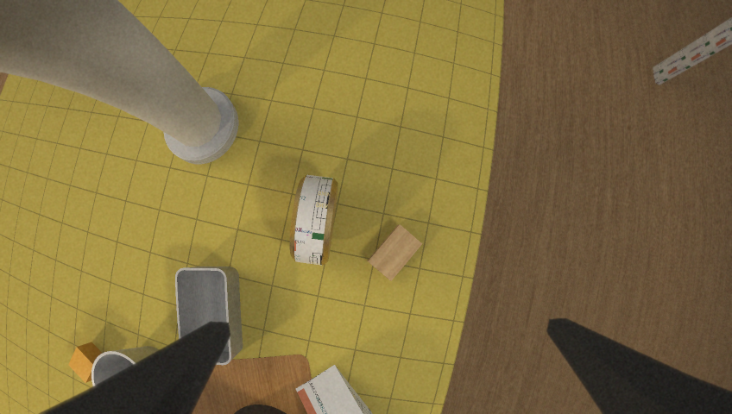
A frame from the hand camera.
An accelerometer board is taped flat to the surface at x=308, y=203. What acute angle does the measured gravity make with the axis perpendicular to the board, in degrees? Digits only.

14

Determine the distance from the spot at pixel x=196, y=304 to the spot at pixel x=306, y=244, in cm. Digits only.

16.8

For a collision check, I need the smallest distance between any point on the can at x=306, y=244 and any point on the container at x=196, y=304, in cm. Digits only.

6.9

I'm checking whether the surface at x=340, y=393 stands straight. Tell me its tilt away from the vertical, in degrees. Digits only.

51

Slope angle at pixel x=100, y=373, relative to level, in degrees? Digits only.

81

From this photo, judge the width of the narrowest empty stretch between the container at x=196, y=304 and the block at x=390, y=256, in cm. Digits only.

14.2

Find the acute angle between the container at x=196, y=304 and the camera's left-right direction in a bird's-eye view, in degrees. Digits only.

88

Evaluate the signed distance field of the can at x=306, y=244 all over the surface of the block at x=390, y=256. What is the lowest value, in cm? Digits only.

4.1

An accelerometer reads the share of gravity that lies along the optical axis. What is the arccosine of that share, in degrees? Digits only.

8

